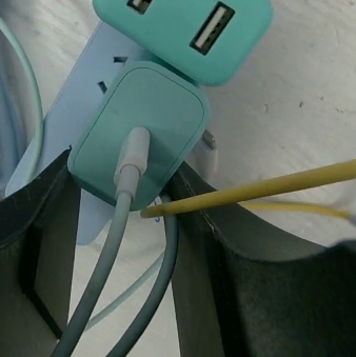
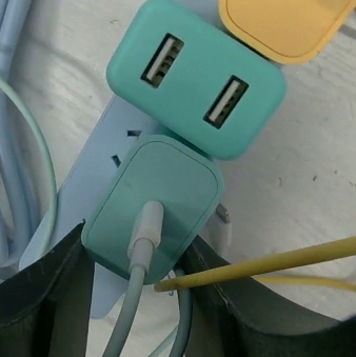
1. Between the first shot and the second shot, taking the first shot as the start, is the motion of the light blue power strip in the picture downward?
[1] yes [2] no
1
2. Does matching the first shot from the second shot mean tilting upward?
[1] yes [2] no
2
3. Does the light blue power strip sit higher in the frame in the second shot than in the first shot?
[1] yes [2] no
2
